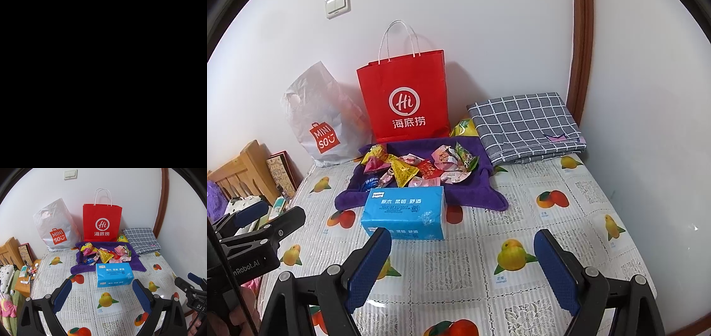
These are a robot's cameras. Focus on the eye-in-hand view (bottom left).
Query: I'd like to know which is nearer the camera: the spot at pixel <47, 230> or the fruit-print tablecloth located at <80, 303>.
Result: the fruit-print tablecloth located at <80, 303>
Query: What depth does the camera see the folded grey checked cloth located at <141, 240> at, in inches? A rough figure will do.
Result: 23 in
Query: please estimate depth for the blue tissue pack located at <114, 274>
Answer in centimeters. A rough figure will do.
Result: 31 cm
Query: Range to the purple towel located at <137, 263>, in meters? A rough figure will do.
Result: 0.39 m
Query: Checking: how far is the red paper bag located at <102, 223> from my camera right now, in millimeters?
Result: 440 mm
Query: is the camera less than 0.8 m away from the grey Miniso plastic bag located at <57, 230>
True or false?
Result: true
